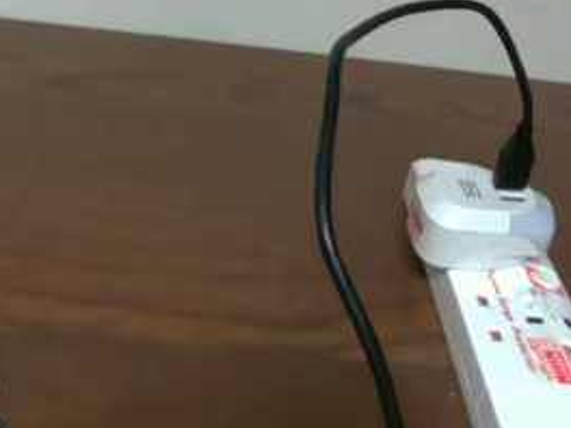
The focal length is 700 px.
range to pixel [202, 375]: 31 centimetres
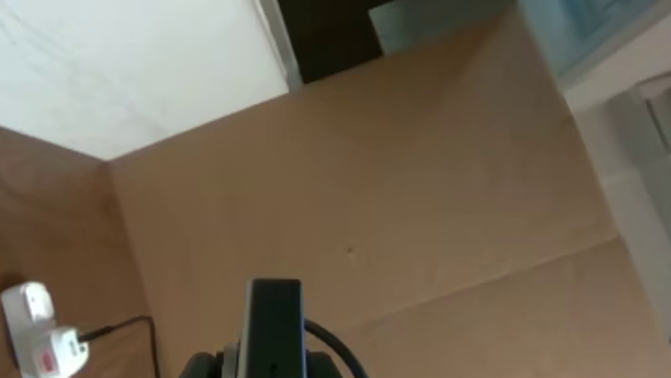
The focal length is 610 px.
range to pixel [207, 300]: 101 centimetres
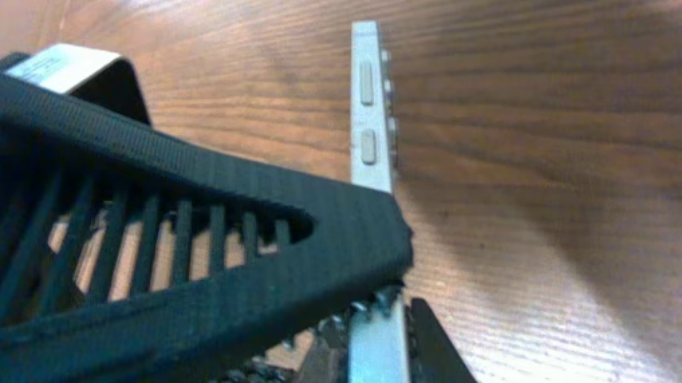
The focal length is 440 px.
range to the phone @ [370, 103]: 12 centimetres
